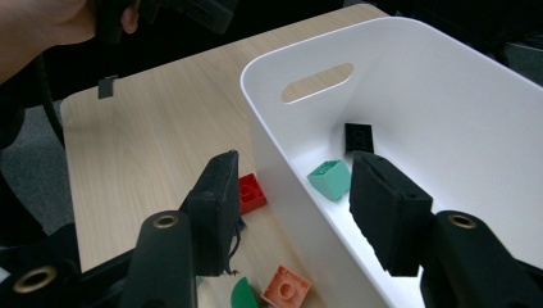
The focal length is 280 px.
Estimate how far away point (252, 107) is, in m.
0.183
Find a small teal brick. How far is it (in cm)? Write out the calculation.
Position in the image: (328, 177)
Endpoints: (319, 191), (346, 164)
Apparent size = √((346 - 319)² + (191 - 164)²) = 38 px
Real size ≈ 4.1 cm
Depth = focal length × real size / apparent size = 280 × 4.1 / 38 = 30.2 cm
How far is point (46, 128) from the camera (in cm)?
121.6
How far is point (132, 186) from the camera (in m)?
0.322
